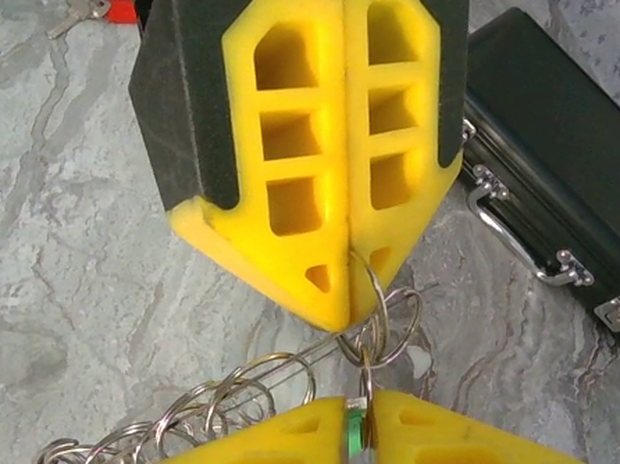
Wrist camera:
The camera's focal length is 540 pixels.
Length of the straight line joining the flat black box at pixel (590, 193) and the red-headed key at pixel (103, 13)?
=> about 38.0 centimeters
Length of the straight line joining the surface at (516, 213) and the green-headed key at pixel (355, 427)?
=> about 37.4 centimeters
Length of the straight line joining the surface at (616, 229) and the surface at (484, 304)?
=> about 11.9 centimeters
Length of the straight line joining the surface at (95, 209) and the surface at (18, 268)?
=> about 5.0 centimeters
